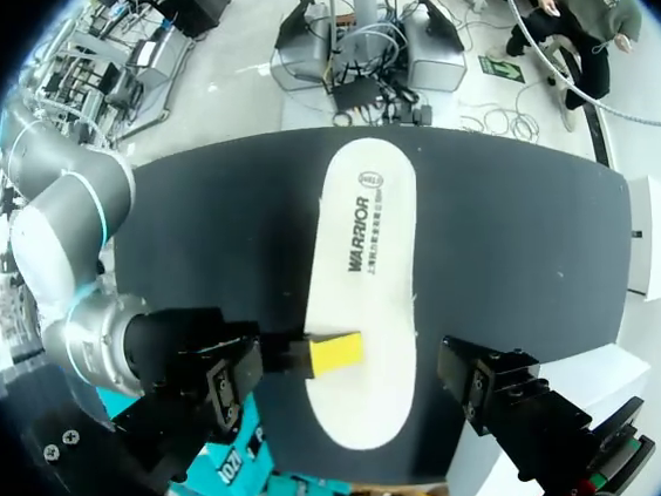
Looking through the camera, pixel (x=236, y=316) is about 0.374 meters away.
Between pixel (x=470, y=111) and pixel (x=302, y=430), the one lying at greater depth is pixel (x=470, y=111).
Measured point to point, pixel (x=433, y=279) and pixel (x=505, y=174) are 0.191 meters apart.
